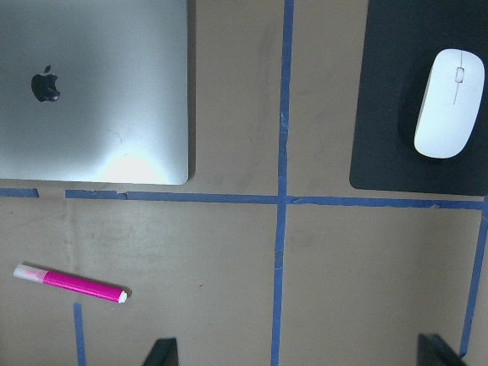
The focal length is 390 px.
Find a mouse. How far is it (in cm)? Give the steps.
Position in the image: (453, 93)
Opposite edges: (436, 158), (464, 51)
Size in pixels = √((464 − 436)² + (158 − 51)²) = 111 px
Real size ≈ 11.2 cm
Depth = focal length × real size ÷ size in pixels = 390 × 11.2 ÷ 111 = 39.4 cm
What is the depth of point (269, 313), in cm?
48.5
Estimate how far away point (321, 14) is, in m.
0.410
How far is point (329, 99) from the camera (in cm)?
42.8
